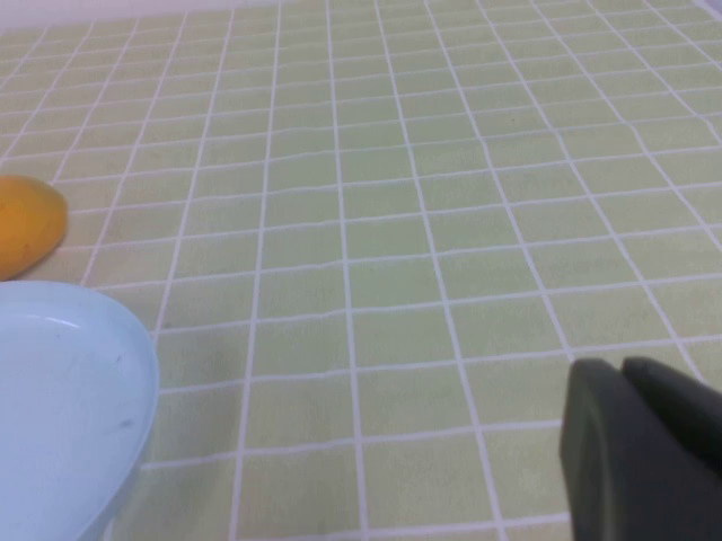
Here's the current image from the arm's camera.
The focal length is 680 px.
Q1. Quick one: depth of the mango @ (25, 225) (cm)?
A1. 38.2 cm

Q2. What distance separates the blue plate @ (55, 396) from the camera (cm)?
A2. 31.7 cm

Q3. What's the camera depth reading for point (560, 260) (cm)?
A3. 37.7 cm

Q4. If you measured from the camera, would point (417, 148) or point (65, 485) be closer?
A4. point (65, 485)

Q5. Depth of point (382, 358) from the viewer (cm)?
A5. 33.0 cm

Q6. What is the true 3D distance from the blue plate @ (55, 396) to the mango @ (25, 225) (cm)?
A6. 11.6 cm

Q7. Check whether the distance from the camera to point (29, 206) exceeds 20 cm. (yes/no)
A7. yes

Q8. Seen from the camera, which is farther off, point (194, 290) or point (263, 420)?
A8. point (194, 290)

